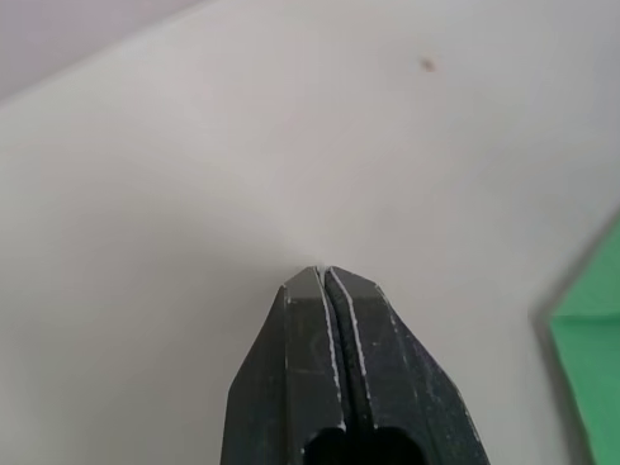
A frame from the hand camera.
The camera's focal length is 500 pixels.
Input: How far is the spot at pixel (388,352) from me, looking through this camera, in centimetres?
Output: Roughly 6.8 cm
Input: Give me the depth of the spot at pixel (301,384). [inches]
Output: Roughly 2.4 in
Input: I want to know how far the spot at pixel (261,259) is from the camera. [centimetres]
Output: Roughly 11.1 cm
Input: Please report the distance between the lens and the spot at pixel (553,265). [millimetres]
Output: Roughly 121 mm
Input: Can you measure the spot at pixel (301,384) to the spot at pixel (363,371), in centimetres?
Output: Roughly 0.8 cm
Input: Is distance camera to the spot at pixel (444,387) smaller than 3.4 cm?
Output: No
